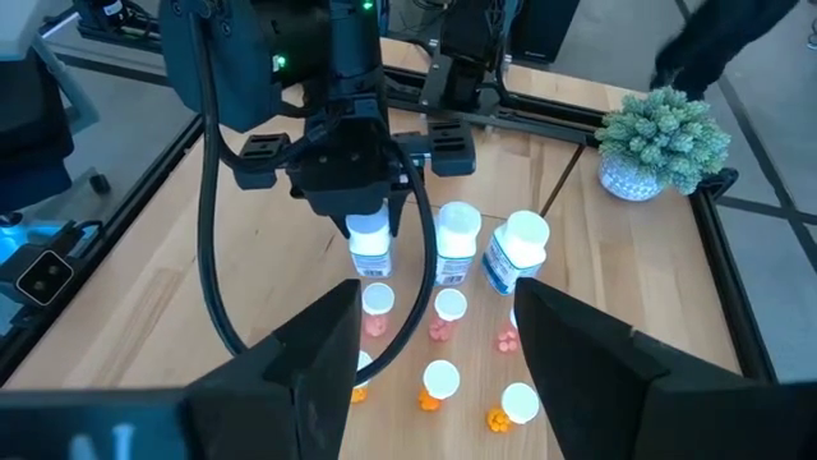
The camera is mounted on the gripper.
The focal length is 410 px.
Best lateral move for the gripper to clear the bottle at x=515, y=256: left.
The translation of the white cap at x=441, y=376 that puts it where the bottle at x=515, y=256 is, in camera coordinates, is 0.07 metres right, 0.09 metres up and 0.07 metres forward.
